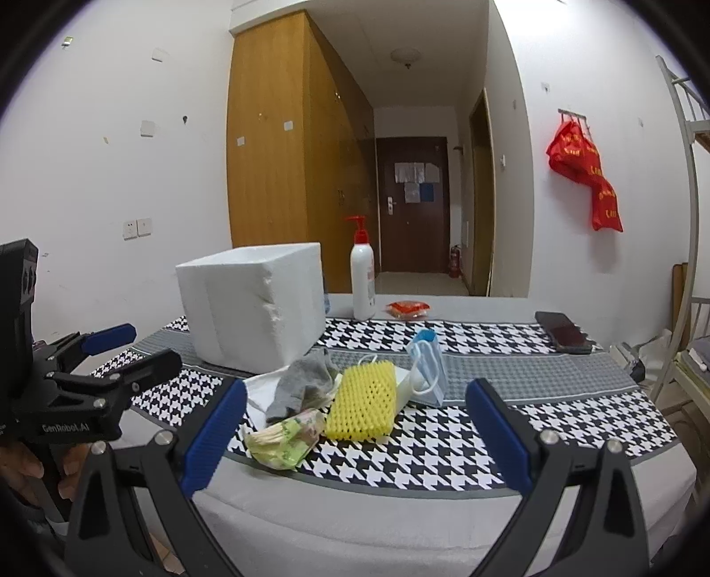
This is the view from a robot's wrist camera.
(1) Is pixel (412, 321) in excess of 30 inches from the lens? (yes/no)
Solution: no
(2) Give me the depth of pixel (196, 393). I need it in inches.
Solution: The camera is 12.4 inches from pixel (196, 393).
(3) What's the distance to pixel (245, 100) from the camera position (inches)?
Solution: Close to 53.0 inches.
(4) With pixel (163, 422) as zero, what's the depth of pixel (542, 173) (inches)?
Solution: I'd say 30.8 inches.
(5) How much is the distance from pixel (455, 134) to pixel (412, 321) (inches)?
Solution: Somewhere around 152.1 inches.
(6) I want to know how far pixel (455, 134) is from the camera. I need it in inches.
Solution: Looks like 125.7 inches.
